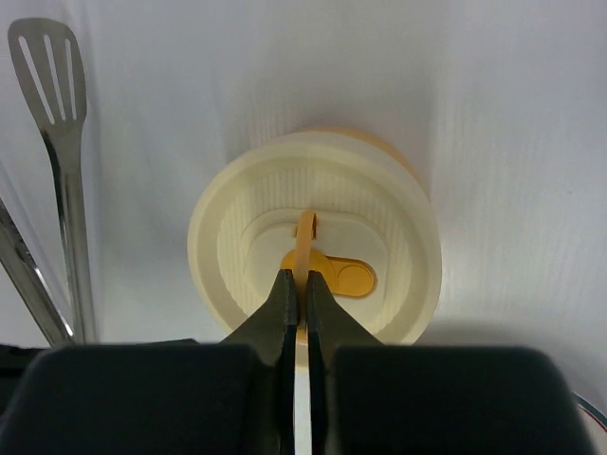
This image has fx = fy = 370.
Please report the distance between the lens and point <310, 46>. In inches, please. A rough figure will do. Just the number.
7
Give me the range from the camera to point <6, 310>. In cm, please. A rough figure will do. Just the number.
33
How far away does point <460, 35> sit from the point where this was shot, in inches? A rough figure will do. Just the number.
7
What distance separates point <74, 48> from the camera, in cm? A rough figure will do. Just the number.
22
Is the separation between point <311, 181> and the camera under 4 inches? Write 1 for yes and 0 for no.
0
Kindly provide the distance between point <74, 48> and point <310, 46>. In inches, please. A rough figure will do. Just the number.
6
